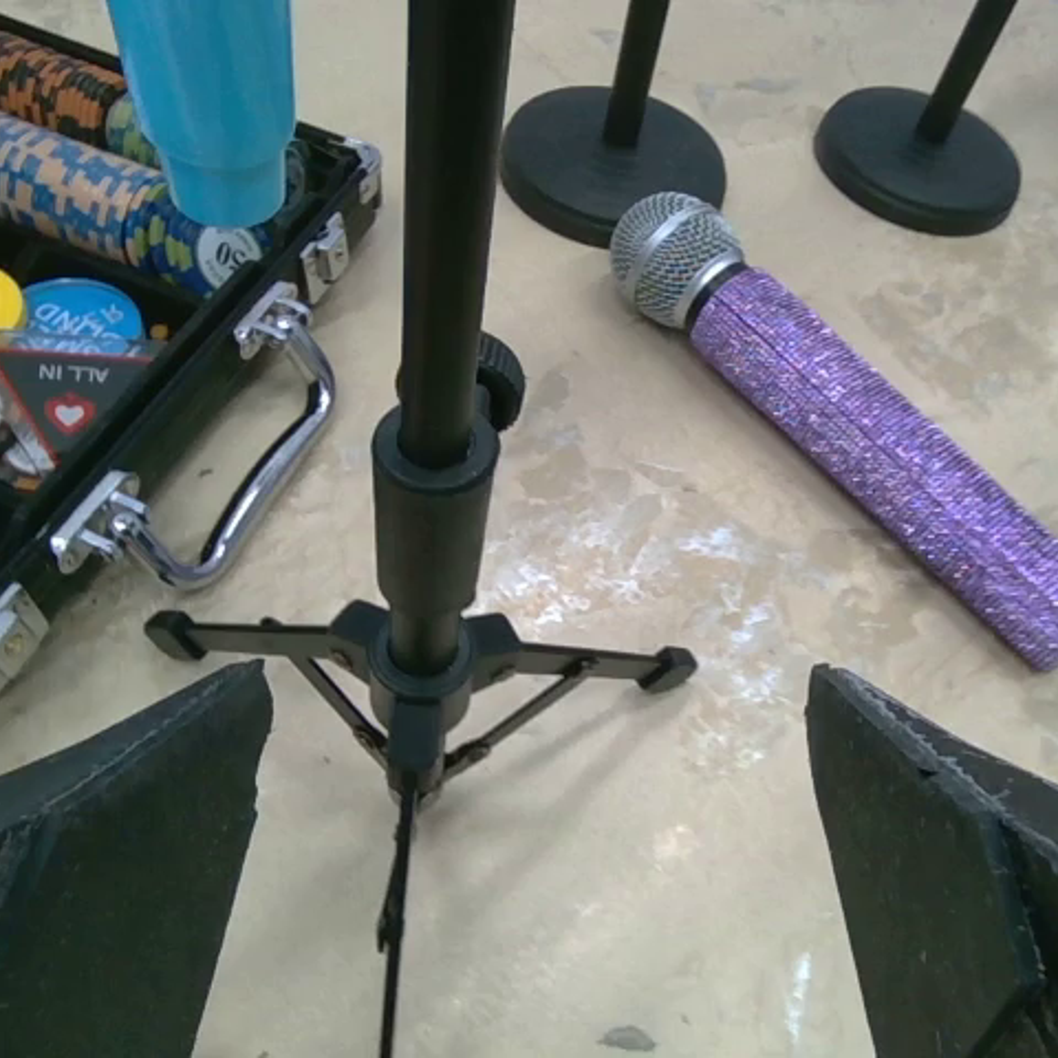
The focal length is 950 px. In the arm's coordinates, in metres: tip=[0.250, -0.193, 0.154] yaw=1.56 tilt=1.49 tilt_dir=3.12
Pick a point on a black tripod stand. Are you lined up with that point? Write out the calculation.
Black tripod stand: pixel (426, 655)
Where the gripper would land, going straight down: (495, 933)
Error right in the picture ≈ -0.020 m
Error up in the picture ≈ 0.023 m
Picture right, in the arm's axes = (cos(yaw), sin(yaw)) = (cos(1.56), sin(1.56)) = (0.011, 1.000)
Picture up, in the arm's axes = (-sin(yaw), cos(yaw)) = (-1.000, 0.011)
Move = error right × picture right + error up × picture up = -0.020 × (0.011, 1.000) + 0.023 × (-1.000, 0.011) = (-0.023, -0.020) m
New position = tip + move = (0.250, -0.193) + (-0.023, -0.020) = (0.227, -0.213) m
Length of the move = √((-0.023)² + (-0.020)²) = 0.030 m
Lined up (within 0.02 m)? 0.030 ≥ 0.02, so no
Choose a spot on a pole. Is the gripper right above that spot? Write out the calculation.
Pole: pixel (953, 87)
Where the gripper would land, going straight down: (495, 933)
Error right in the picture ≈ 0.200 m
Error up in the picture ≈ 0.387 m
Picture right, in the arm's axes = (cos(yaw), sin(yaw)) = (cos(1.56), sin(1.56)) = (0.011, 1.000)
Picture up, in the arm's axes = (-sin(yaw), cos(yaw)) = (-1.000, 0.011)
Move = error right × picture right + error up × picture up = 0.200 × (0.011, 1.000) + 0.387 × (-1.000, 0.011) = (-0.385, 0.204) m
New position = tip + move = (0.250, -0.193) + (-0.385, 0.204) = (-0.135, 0.011) m
Length of the move = √((-0.385)² + 0.204²) = 0.436 m
Lined up (within 0.02 m)? 0.436 ≥ 0.02, so no
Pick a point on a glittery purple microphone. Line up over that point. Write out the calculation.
Glittery purple microphone: pixel (770, 347)
Where the gripper would land, going straight down: (495, 933)
Error right in the picture ≈ 0.089 m
Error up in the picture ≈ 0.202 m
Picture right, in the arm's axes = (cos(yaw), sin(yaw)) = (cos(1.56), sin(1.56)) = (0.011, 1.000)
Picture up, in the arm's axes = (-sin(yaw), cos(yaw)) = (-1.000, 0.011)
Move = error right × picture right + error up × picture up = 0.089 × (0.011, 1.000) + 0.202 × (-1.000, 0.011) = (-0.201, 0.091) m
New position = tip + move = (0.250, -0.193) + (-0.201, 0.091) = (0.049, -0.102) m
Length of the move = √((-0.201)² + 0.091²) = 0.221 m
Lined up before the move (within 0.02 m)? 0.221 ≥ 0.02, so no
